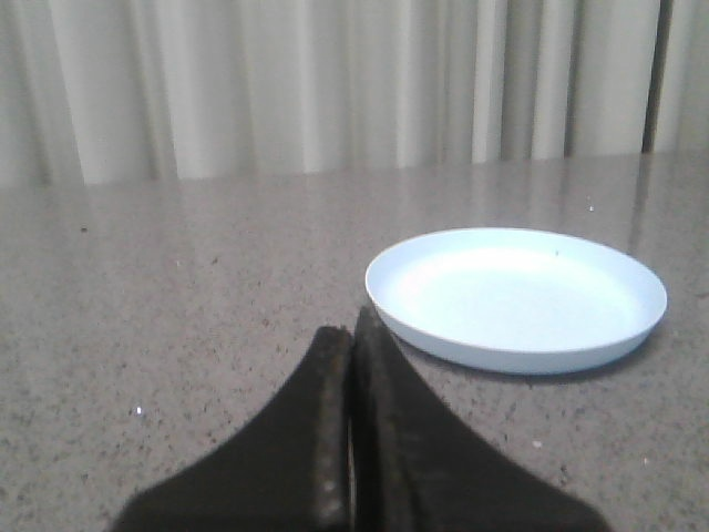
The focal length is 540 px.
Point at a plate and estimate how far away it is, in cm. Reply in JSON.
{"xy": [495, 299], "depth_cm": 36.7}
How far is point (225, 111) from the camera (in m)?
0.738
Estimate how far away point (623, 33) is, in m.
0.731
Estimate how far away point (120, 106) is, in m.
0.734
